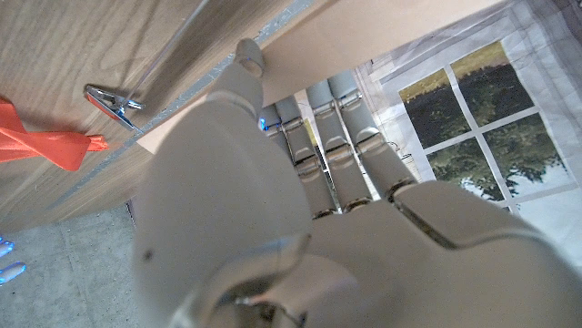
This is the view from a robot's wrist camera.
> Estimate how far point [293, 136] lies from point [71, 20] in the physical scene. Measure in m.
0.178
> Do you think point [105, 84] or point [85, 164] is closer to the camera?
point [105, 84]
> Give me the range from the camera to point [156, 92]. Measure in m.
0.257
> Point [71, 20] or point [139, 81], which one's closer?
point [71, 20]
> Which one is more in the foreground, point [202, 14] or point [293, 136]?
point [293, 136]
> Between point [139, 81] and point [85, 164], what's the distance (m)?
0.255
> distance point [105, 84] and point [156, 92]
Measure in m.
0.052
